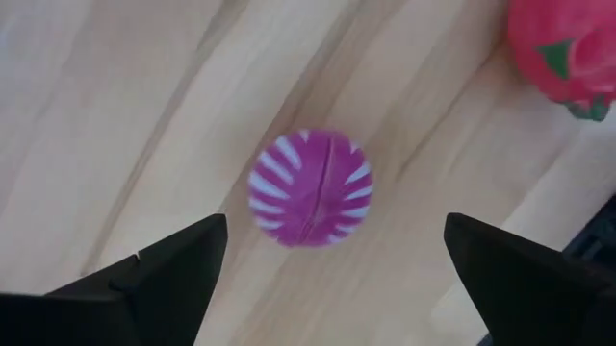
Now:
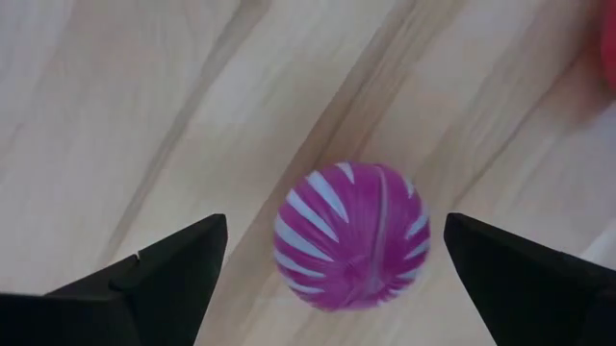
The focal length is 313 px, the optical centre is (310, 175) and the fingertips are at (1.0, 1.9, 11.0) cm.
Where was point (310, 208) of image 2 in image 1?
[274, 161]
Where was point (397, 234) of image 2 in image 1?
[340, 180]
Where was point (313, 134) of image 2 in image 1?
[284, 107]
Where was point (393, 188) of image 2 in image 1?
[338, 146]
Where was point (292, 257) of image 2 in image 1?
[261, 201]
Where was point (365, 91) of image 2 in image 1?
[327, 68]
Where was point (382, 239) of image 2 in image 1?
[327, 184]
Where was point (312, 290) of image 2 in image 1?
[275, 226]
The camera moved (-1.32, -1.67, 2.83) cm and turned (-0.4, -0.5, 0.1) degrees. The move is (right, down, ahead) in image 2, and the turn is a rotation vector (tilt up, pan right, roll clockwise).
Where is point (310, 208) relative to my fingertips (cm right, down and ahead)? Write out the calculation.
Same point in image 1: (274, 161)
Lens distortion: small
With the camera's turn undone = (274, 161) rotated by (0.4, 0.5, -0.1) degrees = (277, 159)
Shift in y = 159 - 208 = -49 px
Pixels from centre = 159 - 175 = -16 px
Depth = (focal length * move down - pixels from centre * move ahead) / shift = (313 * (-1.67) - (-16) * 2.83) / (-49) = (-522.71 - (-45.28)) / (-49) = -477.43 / (-49) = 9.7 cm
Right of the camera = (x - centre x) * depth / focal length = (310 - 310) * 9.7 / 313 = 0.0 cm
Down from the camera = (y - centre y) * depth / focal length = (208 - 175) * 9.7 / 313 = 1.0 cm
From the fingertips = (right, down, depth) - fingertips = (0.0, 1.0, 9.7) - (1.0, 1.9, 11.0) = (-1.0, -0.9, -1.3) cm
If I closed now, would that point be between the fingertips? maybe
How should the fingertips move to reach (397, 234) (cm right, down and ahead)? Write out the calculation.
Same point in image 1: (340, 180)
Lens distortion: small
With the camera's turn undone = (340, 180) rotated by (0.4, 0.5, -0.1) degrees = (343, 178)
Shift in y = 178 - 234 = -56 px
Pixels from centre = 178 - 175 = 3 px
Depth = (focal length * move down - pixels from centre * move ahead) / shift = (313 * (-1.67) - 3 * 2.83) / (-56) = (-522.71 - 8.49) / (-56) = -531.2 / (-56) = 9.5 cm
Right of the camera = (x - centre x) * depth / focal length = (397 - 310) * 9.5 / 313 = 2.6 cm
Down from the camera = (y - centre y) * depth / focal length = (234 - 175) * 9.5 / 313 = 1.8 cm
From the fingertips = (right, down, depth) - fingertips = (2.6, 1.8, 9.5) - (1.0, 1.9, 11.0) = (1.6, -0.1, -1.5) cm
If I closed now, would that point be between the fingertips? yes
